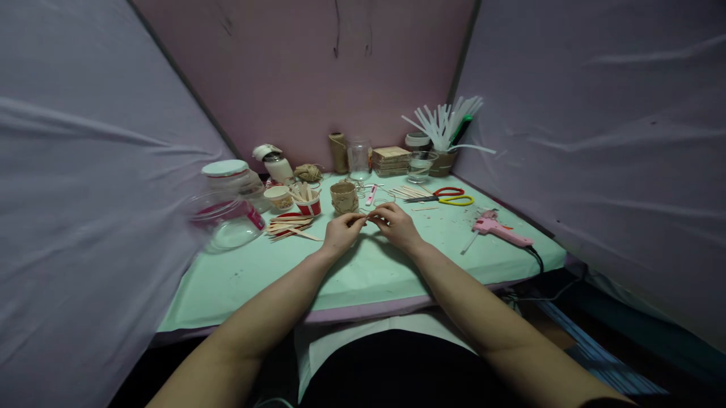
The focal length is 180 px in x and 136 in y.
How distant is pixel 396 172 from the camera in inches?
26.91

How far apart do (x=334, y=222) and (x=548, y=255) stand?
439mm

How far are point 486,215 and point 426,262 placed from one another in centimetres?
25.7

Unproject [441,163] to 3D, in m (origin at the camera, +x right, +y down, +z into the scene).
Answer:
(0.302, -0.183, 0.619)

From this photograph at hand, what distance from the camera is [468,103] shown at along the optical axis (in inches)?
19.81

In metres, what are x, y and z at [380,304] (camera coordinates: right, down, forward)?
(0.045, 0.230, 0.307)

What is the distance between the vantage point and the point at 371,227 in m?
0.449

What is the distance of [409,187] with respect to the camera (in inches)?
23.70

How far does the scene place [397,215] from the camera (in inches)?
13.24

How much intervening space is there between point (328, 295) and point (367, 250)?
0.134 metres

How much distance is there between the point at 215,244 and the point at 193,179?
21.5 centimetres

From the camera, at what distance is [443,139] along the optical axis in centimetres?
58.3

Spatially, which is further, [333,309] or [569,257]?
[569,257]

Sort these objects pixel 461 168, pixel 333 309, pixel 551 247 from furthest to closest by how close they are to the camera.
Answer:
pixel 461 168, pixel 551 247, pixel 333 309

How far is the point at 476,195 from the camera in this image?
0.535 metres

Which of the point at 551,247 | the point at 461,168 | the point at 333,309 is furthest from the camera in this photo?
the point at 461,168

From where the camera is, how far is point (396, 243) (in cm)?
33.9

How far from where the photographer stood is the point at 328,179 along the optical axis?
0.692 m

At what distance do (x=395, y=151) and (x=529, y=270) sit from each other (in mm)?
551

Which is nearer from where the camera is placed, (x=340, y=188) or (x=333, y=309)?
(x=333, y=309)

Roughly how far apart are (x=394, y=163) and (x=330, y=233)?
1.463ft

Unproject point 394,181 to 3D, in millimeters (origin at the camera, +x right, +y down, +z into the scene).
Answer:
(145, -105, 646)

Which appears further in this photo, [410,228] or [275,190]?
[275,190]
